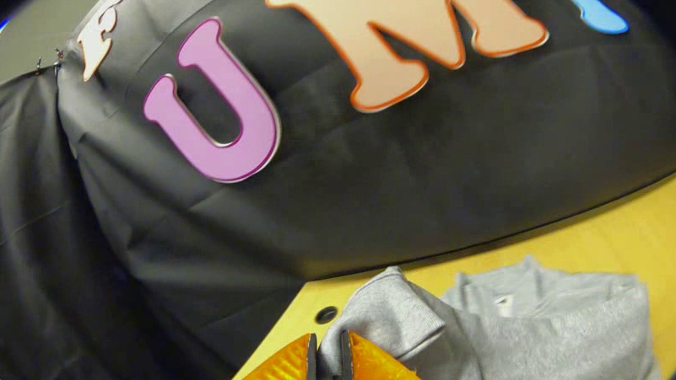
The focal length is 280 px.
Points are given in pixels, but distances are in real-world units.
How much distance lies between the point at (392,104) and the point at (256,321), point to point? No need to be exact.

Approx. 66 cm.

So how much further back is the point at (256,321) than the point at (295,67), then? No need to be exact.

Approx. 21 cm.

how far is the point at (543,102) from the point at (553,305) in real life
No need to be exact.

Approx. 34 cm.

Let me know the depth of the point at (543,102). No need to be exact.

Approx. 33 cm.

Between the point at (553,305) and the point at (531,201), what's closest to the camera?

The point at (553,305).

Guess how far the point at (392,104) is from the lens. No need to be exact.

Approx. 40 cm.

How far does the camera sit from the point at (149,56)? No need to be exact.

Approx. 44 cm.

